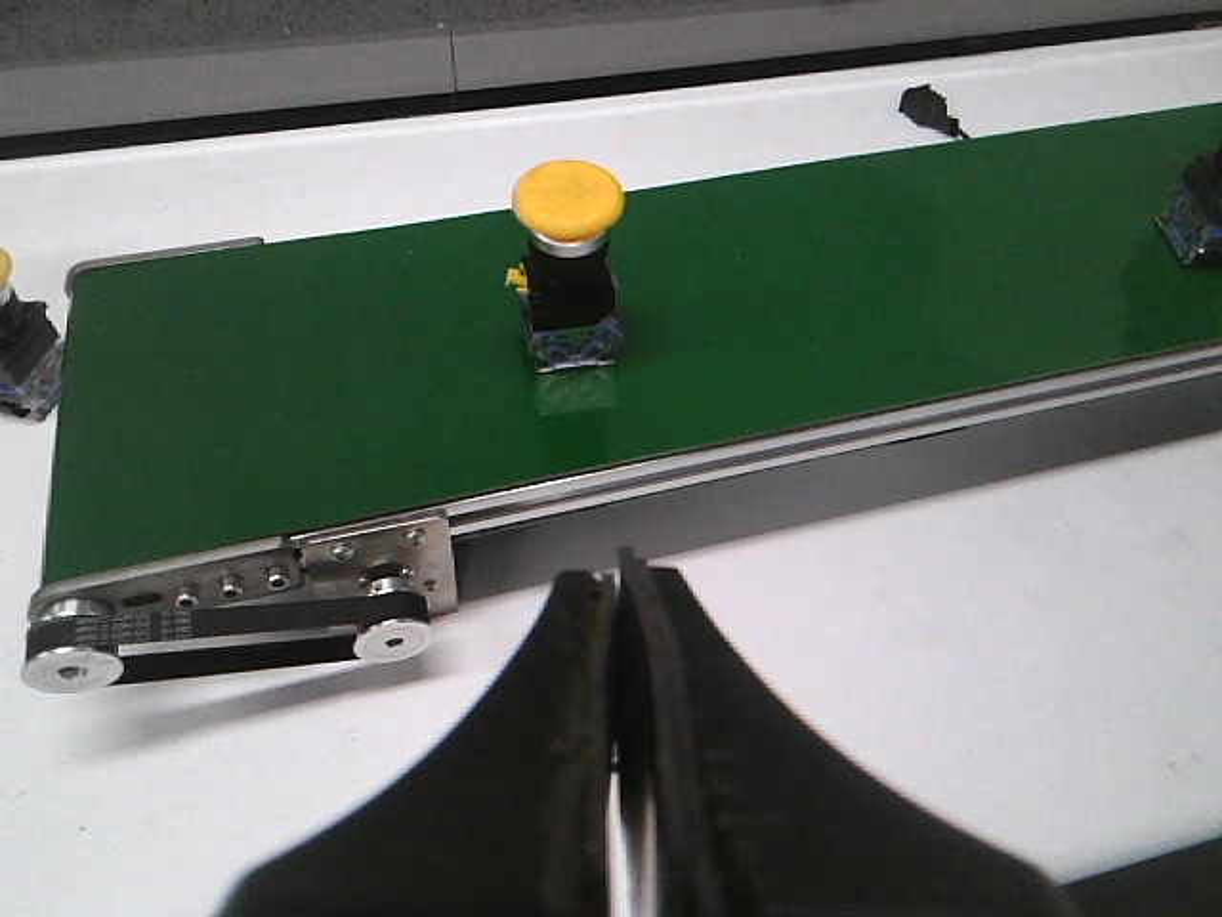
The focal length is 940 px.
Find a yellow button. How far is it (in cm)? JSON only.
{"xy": [566, 199], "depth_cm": 32.3}
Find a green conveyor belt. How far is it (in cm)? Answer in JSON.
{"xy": [291, 386], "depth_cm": 35.9}
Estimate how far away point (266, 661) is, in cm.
32.7
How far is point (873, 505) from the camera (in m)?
0.421
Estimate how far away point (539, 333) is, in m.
0.354
